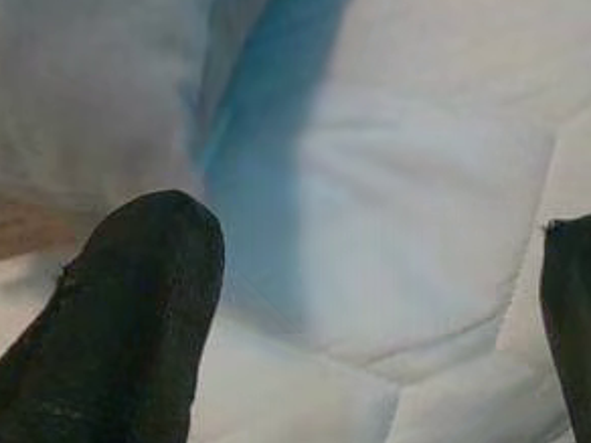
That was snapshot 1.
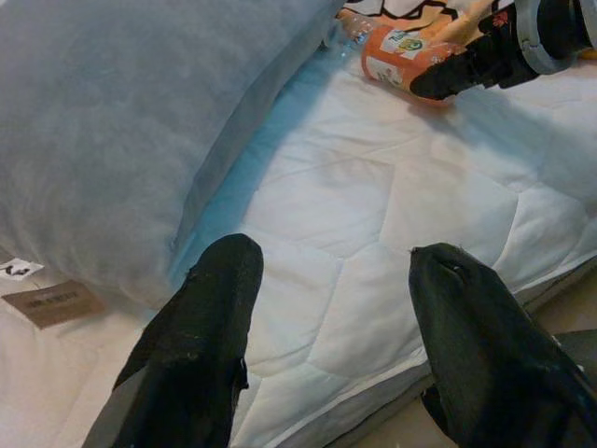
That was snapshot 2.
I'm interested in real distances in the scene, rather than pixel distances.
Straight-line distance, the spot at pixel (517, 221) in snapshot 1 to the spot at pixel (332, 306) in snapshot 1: 2.8in.
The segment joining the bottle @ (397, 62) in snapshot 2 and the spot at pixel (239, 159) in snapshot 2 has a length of 7.2in.
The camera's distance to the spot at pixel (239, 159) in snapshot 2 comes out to 13.5in.
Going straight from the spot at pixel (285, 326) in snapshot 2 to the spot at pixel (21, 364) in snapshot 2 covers 7.1in.
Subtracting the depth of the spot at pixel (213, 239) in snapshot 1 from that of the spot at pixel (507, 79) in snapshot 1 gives 7.9in.
